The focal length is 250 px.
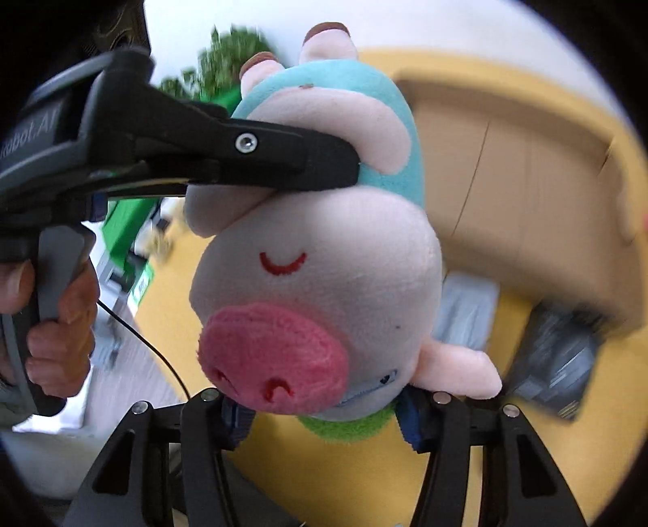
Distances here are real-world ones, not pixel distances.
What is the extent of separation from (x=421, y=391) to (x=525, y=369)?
0.580 ft

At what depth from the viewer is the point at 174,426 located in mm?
66

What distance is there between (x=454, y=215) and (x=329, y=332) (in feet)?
0.994

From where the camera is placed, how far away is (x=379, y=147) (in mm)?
61

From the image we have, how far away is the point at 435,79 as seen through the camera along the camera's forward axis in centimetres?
30.3

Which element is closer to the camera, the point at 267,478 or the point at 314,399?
the point at 314,399

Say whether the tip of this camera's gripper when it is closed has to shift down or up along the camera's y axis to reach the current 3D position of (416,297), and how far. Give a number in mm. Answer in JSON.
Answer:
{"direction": "up", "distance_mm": 32}

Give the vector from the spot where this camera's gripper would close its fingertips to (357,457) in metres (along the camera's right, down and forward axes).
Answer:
(0.036, 0.161, 0.098)

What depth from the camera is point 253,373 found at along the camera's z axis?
0.062 meters

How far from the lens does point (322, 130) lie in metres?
0.059

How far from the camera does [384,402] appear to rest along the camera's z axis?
0.283ft

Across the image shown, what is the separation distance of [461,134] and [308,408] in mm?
477

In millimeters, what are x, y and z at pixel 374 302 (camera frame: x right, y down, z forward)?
(12, 6, 61)

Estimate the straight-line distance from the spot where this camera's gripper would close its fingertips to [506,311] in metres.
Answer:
0.231

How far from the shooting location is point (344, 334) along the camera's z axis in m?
0.064

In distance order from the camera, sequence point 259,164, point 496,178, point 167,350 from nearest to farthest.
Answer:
point 259,164 → point 496,178 → point 167,350

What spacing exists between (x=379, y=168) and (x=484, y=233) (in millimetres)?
279

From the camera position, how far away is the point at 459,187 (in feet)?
1.001

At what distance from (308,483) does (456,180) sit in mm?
457

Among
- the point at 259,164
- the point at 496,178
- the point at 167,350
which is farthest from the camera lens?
the point at 167,350

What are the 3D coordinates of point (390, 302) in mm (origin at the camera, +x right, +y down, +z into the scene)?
(17, 6, 62)

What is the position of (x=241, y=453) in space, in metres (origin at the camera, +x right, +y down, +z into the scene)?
(-0.115, 0.239, 0.270)

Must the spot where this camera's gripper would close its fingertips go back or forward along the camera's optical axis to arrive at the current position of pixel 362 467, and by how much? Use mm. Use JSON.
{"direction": "forward", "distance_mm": 90}

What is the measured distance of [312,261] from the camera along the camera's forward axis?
0.060 metres

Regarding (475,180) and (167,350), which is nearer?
(475,180)

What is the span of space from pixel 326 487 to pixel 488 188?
0.452 meters

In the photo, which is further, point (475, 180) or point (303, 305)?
point (475, 180)
